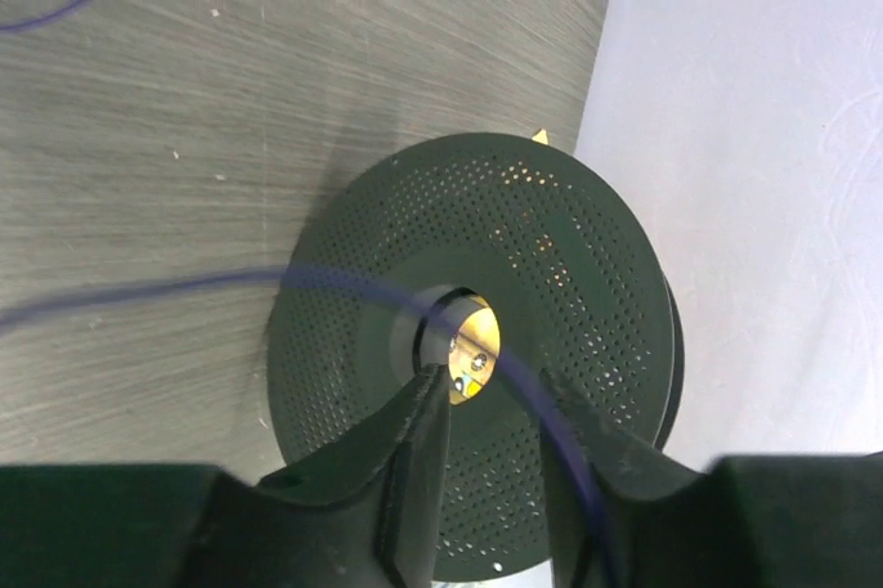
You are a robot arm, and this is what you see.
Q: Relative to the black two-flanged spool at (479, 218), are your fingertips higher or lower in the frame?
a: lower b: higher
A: a
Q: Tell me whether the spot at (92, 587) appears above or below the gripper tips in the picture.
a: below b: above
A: a
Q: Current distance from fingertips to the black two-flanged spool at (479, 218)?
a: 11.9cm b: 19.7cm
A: a
